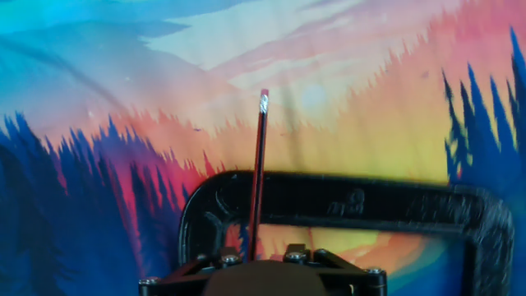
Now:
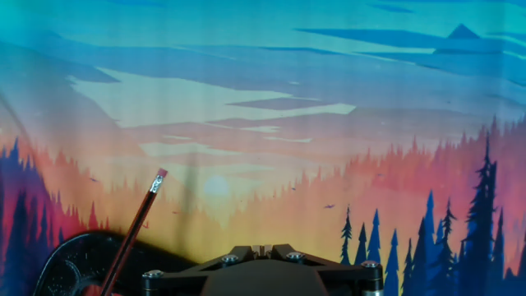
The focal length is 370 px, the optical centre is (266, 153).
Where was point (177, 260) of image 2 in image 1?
[301, 176]
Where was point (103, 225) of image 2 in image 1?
[219, 169]
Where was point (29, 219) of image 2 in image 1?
[148, 189]
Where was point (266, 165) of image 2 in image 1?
[353, 57]
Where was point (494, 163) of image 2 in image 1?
out of view
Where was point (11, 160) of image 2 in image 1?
[111, 138]
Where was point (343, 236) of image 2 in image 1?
[446, 98]
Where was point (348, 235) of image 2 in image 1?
[450, 96]
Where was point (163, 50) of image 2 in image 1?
out of view
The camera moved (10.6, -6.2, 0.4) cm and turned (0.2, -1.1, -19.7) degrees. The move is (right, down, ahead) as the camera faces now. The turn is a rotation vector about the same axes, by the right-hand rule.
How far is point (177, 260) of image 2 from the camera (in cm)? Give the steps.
In image 1: (301, 176)
Lens distortion: small
With the camera's turn undone = (301, 176) rotated by (-0.2, 1.1, 19.7) degrees = (298, 189)
Parallax in x = 298 - 177 = 121 px
Pixels from centre = 298 - 266 = 32 px
Depth = (focal length * move right - pixels from centre * move ahead) / parallax = (370 * 10.6 - 32 * 0.4) / 121 = (3922 - 12.8) / 121 = 3909.2 / 121 = 32.3 cm
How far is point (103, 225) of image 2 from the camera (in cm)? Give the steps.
In image 1: (219, 169)
Lens distortion: small
With the camera's turn undone = (219, 169) rotated by (-0.2, 1.1, 19.7) degrees = (223, 155)
Parallax in x = 223 - 103 = 120 px
Pixels from centre = 223 - 266 = -43 px
Depth = (focal length * move right - pixels from centre * move ahead) / parallax = (370 * 10.6 - (-43) * 0.4) / 120 = (3922 - (-17.2)) / 120 = 3939.2 / 120 = 32.8 cm
